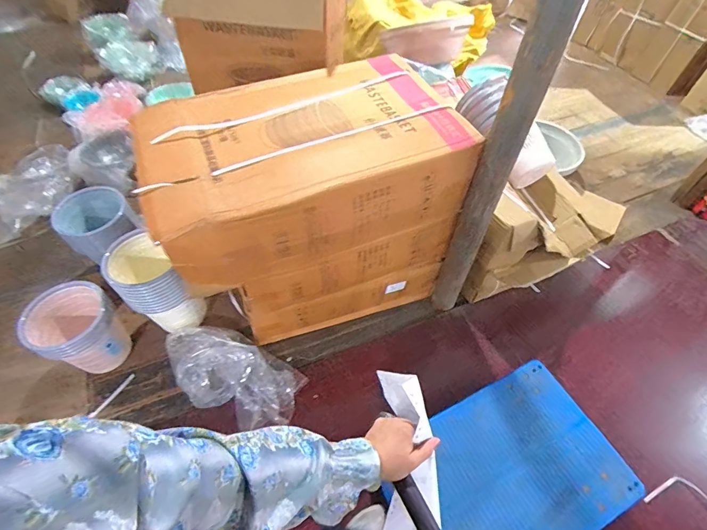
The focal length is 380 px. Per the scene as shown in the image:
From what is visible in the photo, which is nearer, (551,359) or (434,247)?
(434,247)

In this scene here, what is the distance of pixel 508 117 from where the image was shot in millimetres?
973

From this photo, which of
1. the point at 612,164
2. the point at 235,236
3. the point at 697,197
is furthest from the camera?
the point at 612,164

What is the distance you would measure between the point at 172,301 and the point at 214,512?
1.235 m

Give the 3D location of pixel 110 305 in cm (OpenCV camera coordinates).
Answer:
(-101.6, 17.0, 160.2)

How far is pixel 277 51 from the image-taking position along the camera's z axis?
1.443m

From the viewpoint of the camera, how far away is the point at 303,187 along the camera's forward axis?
0.973 metres

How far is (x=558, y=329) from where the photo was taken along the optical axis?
1.701 metres

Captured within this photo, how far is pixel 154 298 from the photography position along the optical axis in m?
1.411

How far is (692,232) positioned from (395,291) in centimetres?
176.2

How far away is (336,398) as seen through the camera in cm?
150.3

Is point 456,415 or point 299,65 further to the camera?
point 299,65

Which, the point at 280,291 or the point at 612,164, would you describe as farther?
the point at 612,164

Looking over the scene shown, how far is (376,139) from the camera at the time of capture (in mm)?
1062

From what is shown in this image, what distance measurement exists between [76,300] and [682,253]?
112.56 inches

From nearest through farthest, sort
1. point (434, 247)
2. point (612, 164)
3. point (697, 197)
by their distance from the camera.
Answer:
point (434, 247) → point (697, 197) → point (612, 164)

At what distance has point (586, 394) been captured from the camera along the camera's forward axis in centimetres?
147.5

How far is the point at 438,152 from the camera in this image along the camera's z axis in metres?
1.044

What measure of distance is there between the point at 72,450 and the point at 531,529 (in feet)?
4.245

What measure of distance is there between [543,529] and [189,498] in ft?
3.986

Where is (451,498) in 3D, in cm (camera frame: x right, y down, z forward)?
(29.5, 70.1, 115.1)

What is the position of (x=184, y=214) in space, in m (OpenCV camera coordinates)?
(-0.431, -0.130, 0.978)

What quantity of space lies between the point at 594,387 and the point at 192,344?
5.268 feet
